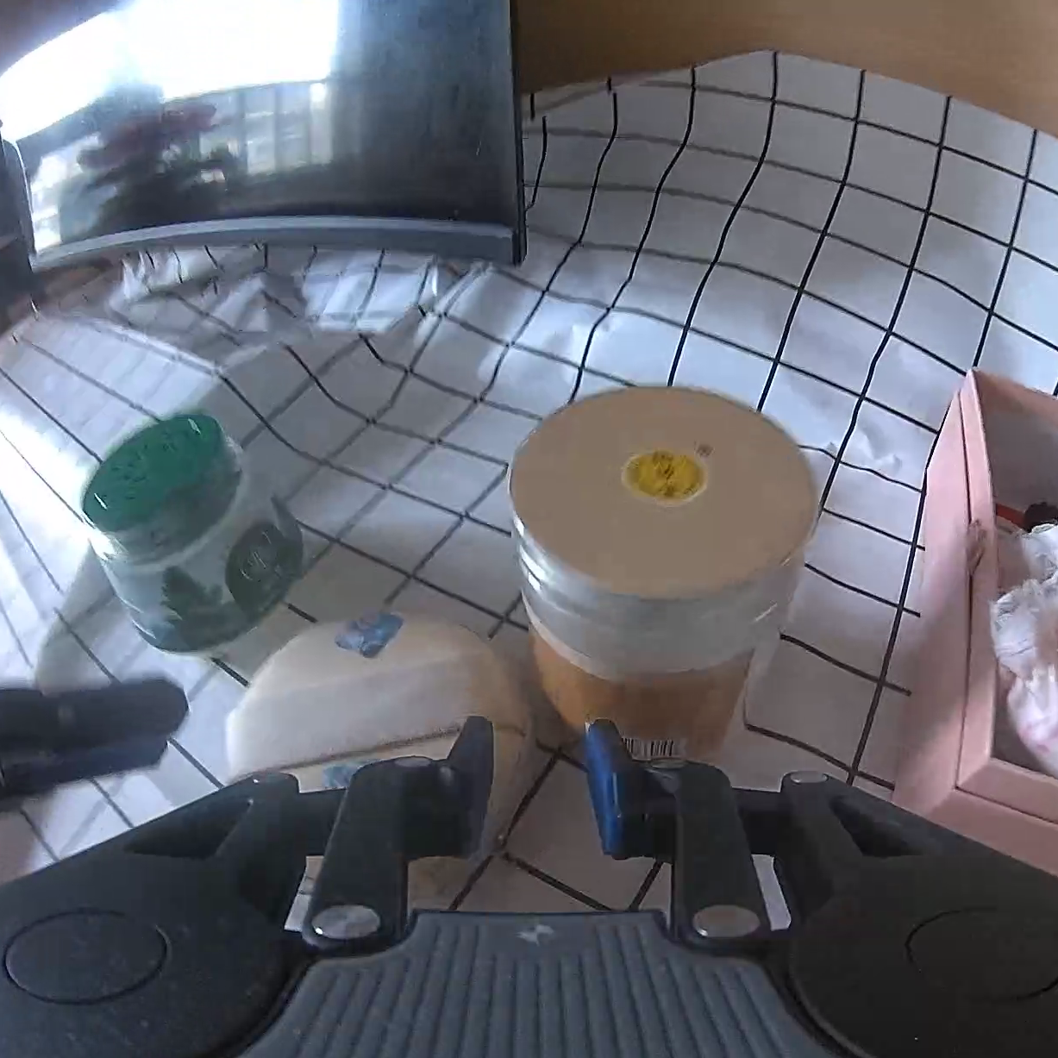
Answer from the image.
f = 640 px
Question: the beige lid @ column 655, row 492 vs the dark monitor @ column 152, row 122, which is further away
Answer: The dark monitor.

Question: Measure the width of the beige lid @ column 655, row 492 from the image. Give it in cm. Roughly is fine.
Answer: 7 cm.

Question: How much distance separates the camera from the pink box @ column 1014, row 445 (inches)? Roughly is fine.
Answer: 9 in.

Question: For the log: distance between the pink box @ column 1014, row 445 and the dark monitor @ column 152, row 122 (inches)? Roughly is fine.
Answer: 23 in.

